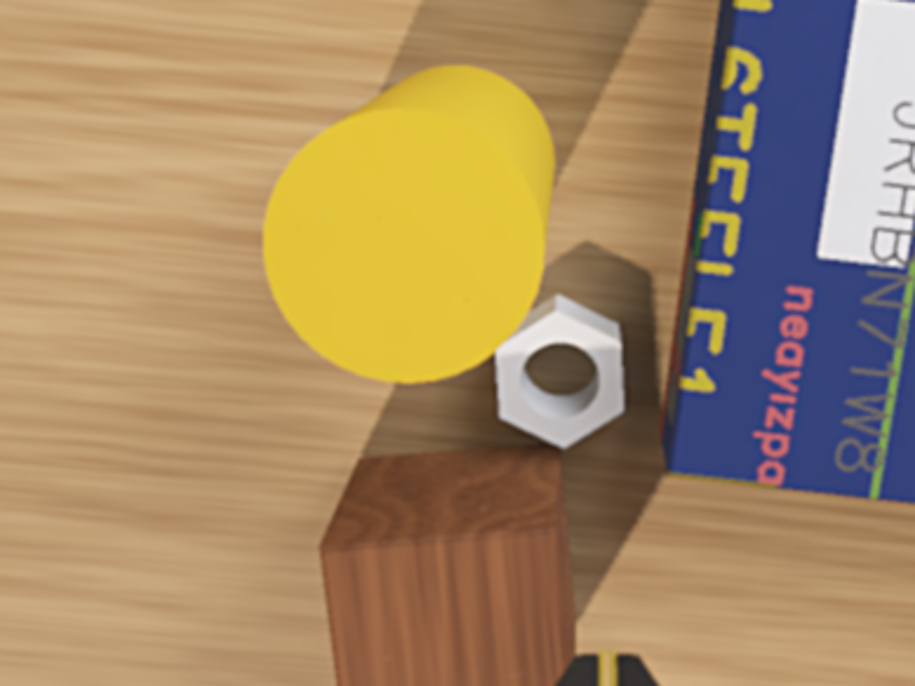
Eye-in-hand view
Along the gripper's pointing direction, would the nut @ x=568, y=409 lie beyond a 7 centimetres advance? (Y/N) Y.
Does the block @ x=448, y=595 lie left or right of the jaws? Left.
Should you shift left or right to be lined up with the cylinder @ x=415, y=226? Left.
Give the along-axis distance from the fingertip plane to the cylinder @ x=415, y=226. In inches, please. 1.2 inches.
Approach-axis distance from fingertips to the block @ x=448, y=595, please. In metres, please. 0.077 metres.
